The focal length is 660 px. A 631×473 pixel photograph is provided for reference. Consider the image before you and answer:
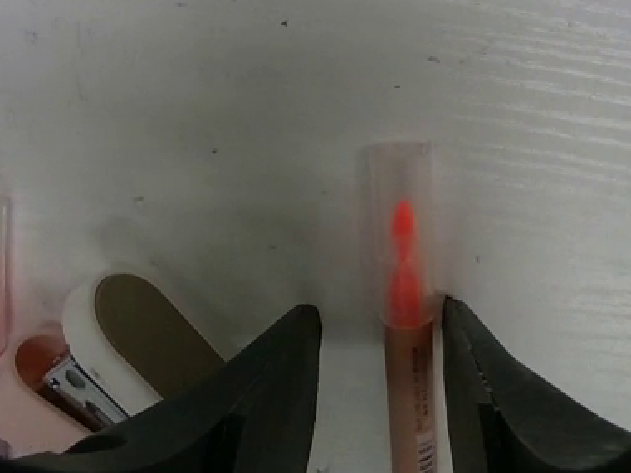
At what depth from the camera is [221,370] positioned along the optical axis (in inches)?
4.11

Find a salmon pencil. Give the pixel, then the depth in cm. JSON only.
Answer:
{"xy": [410, 460], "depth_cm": 15.5}

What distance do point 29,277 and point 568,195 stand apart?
0.123 meters

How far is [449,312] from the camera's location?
0.432 feet

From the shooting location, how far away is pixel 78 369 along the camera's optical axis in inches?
5.72

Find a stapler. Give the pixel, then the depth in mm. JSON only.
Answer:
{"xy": [118, 344], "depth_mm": 137}

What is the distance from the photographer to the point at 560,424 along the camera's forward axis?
7.6 centimetres

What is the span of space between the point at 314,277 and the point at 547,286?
0.171ft

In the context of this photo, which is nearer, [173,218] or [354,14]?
[354,14]

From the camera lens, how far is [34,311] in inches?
6.46

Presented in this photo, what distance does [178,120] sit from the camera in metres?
0.140

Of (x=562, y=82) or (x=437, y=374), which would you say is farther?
(x=437, y=374)

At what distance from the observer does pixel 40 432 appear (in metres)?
0.148

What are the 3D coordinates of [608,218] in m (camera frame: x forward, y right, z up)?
(0.133, 0.062, 0.004)

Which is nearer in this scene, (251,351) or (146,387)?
(251,351)

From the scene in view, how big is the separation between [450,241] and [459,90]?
3.3cm

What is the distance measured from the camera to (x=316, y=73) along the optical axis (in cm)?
13.2

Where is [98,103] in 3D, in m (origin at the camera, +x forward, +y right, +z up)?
(0.142, -0.044, 0.028)
